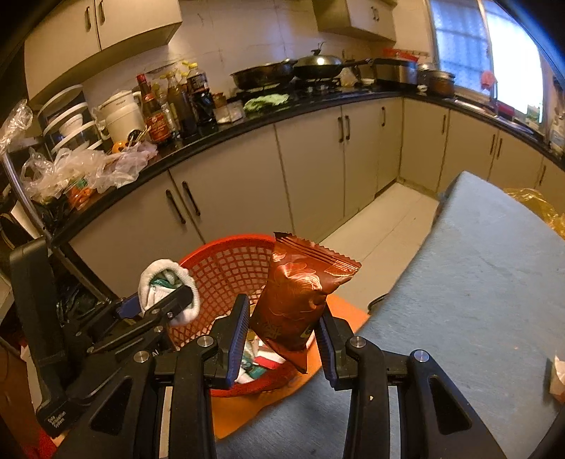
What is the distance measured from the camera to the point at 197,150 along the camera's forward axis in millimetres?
556

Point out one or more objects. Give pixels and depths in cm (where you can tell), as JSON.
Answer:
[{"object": "red-brown snack packet", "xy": [300, 282], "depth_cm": 9.4}, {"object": "grey-blue cloth", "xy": [477, 265]}]

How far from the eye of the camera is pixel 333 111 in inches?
31.42

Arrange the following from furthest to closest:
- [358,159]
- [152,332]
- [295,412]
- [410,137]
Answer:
[410,137], [358,159], [295,412], [152,332]

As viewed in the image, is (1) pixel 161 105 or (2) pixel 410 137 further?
(2) pixel 410 137

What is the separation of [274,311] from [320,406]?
0.360 feet

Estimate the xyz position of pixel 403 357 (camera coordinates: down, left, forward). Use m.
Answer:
(0.046, -0.050, 0.067)

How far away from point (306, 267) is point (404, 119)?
1.67 metres

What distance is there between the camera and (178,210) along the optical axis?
1.992 feet

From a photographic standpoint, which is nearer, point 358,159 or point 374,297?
point 374,297

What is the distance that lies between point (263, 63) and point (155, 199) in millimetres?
1064

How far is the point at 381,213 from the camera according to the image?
4.425ft

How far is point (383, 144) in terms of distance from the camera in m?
1.17

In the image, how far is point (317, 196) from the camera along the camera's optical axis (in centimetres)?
101.2

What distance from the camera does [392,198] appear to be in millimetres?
1444

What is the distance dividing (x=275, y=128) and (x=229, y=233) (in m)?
0.42

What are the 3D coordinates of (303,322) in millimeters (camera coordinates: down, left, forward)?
(37, -12, 96)

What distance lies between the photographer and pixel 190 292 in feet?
0.59
